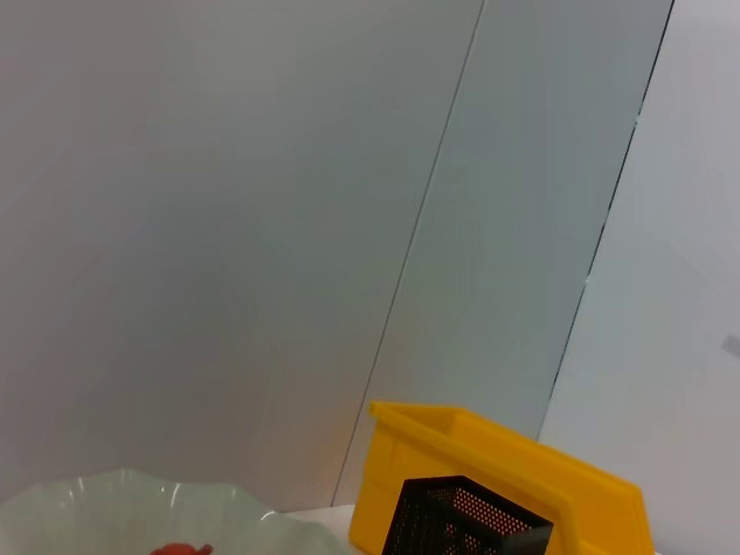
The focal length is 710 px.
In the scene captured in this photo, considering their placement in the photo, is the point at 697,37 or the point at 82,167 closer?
the point at 82,167

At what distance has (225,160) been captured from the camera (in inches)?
19.46

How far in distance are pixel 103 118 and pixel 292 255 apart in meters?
0.185

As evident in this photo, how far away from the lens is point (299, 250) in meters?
0.568

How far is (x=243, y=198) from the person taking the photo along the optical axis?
0.514 metres

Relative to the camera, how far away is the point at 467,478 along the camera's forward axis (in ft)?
1.613

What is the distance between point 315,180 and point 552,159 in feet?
1.253

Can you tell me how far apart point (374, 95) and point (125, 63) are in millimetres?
223

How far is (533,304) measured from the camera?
89.1 cm

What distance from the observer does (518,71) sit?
2.436ft

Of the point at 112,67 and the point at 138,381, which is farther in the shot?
the point at 138,381

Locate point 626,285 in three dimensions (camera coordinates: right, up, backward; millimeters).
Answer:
(342, -11, -962)

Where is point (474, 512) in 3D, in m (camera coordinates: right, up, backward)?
(0.070, -0.158, -0.482)

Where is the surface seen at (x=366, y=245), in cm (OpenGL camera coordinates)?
(-0.3, 2.8, -62.6)

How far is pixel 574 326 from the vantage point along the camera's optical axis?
39.03 inches

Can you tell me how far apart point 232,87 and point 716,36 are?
74.0 centimetres

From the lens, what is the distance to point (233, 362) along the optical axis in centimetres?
54.3

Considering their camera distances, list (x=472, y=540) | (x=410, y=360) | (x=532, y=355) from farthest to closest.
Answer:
1. (x=532, y=355)
2. (x=410, y=360)
3. (x=472, y=540)

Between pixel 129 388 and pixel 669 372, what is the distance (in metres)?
0.696

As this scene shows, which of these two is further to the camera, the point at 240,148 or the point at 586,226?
the point at 586,226

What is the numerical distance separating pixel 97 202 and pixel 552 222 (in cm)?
59.0

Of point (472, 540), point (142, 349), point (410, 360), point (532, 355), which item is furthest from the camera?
point (532, 355)

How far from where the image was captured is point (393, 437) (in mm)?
580
